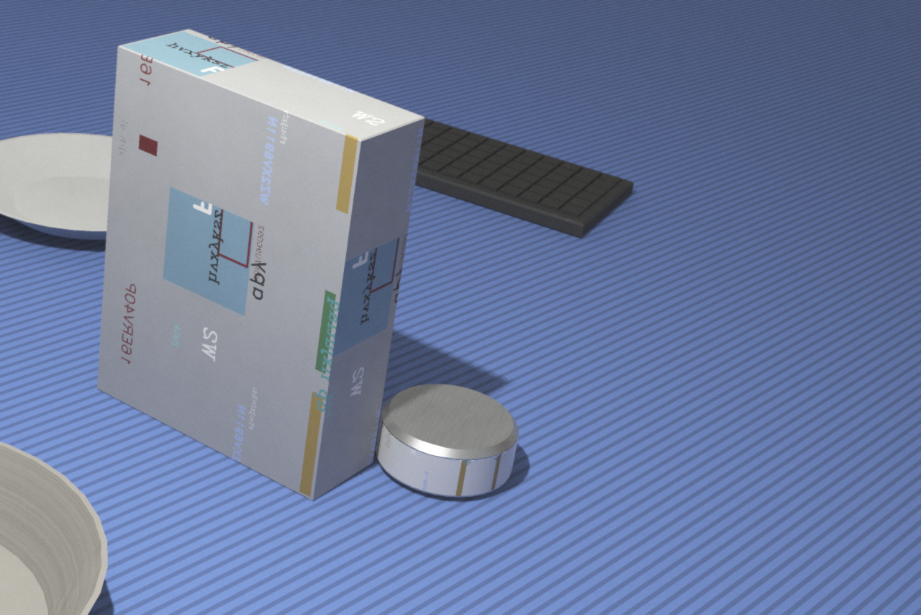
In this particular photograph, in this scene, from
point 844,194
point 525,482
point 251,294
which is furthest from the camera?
point 844,194

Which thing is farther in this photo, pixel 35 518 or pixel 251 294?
pixel 251 294

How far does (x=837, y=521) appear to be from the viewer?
1002mm

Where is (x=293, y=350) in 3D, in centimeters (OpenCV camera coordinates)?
(-9.4, 2.4, 90.3)

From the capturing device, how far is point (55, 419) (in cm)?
96.8

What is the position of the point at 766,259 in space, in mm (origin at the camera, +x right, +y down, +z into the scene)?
(262, -41, 1365)

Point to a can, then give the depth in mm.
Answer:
(447, 441), 948 mm

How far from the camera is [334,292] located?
0.874 m

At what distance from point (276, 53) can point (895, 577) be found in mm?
937

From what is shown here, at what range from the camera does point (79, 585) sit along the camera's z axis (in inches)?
30.87

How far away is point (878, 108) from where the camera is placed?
5.947 feet

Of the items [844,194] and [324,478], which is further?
[844,194]

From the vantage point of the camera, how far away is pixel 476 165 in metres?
1.417

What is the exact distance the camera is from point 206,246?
91.6cm

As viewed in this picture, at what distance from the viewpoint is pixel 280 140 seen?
86.2cm

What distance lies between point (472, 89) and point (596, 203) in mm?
318

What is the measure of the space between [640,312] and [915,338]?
0.227 metres

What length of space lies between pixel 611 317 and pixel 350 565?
400 millimetres
